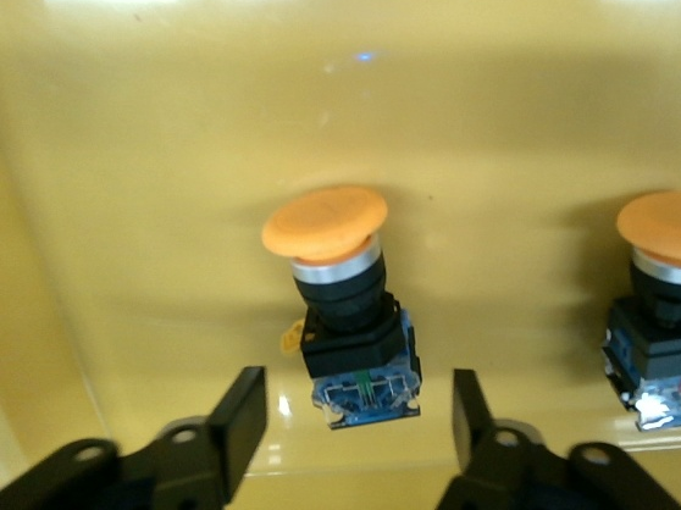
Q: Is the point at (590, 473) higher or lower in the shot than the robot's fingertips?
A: Lower.
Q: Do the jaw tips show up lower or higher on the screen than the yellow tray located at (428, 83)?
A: Lower.
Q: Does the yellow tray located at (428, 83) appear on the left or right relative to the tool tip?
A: Right.
